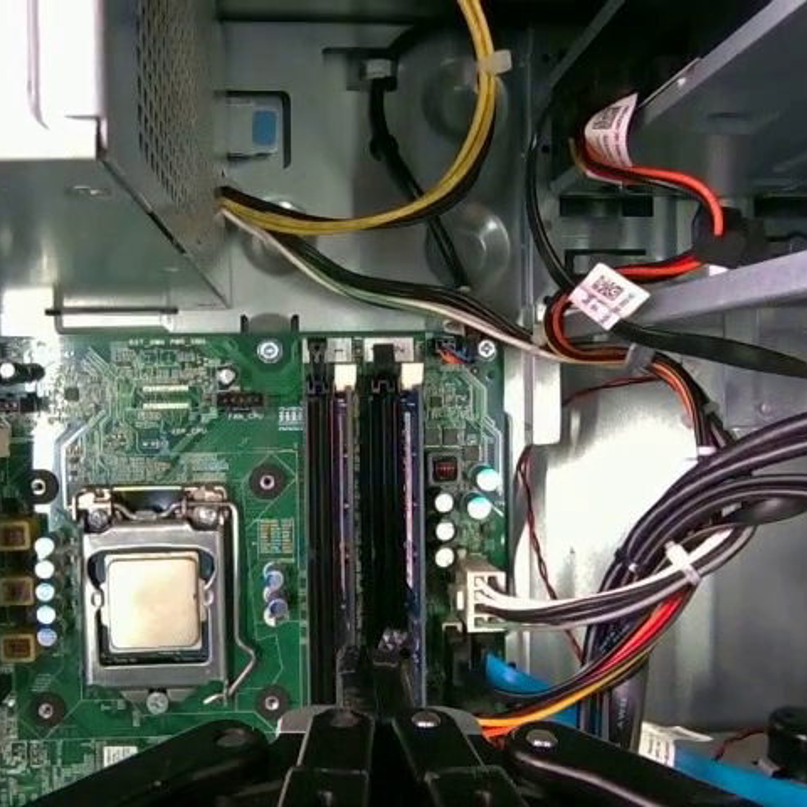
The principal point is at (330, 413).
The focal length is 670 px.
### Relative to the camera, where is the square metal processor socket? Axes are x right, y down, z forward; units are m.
-0.058, 0.065, 0.217

